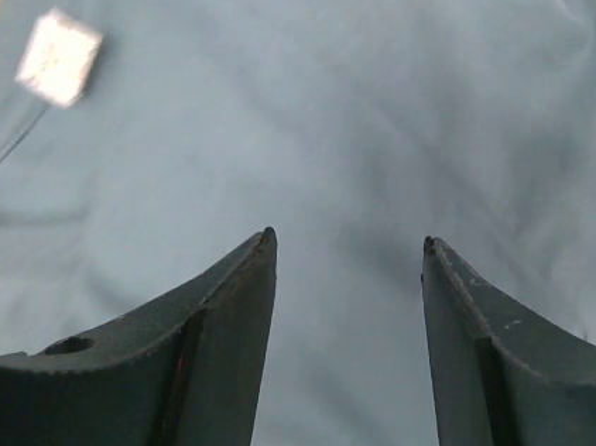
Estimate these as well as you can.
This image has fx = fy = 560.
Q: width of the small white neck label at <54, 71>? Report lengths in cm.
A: That'd be about 2.2cm.
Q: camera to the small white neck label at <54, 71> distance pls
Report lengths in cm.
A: It's 18.9cm away.
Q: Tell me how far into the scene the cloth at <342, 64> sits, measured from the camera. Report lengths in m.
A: It's about 0.210m away.
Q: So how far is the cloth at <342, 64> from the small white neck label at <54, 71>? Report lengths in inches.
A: Somewhere around 4.0in.
